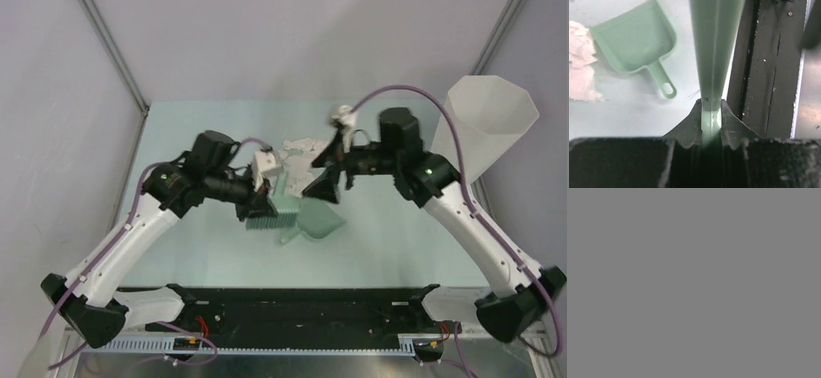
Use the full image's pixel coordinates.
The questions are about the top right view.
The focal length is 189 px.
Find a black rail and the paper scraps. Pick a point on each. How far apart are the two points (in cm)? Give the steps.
Black rail: pixel (761, 58), depth ≈ 42.7 cm
Paper scraps: pixel (575, 62), depth ≈ 36.0 cm
Offset across the image ≈ 37.4 cm
Depth offset = 42.7 - 36.0 = 6.7 cm
Total distance = √(offset across the image² + depth offset²) = √(37.4² + 6.7²) = 38.0 cm
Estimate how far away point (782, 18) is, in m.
0.443
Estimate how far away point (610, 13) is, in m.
0.378
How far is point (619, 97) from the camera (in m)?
0.370
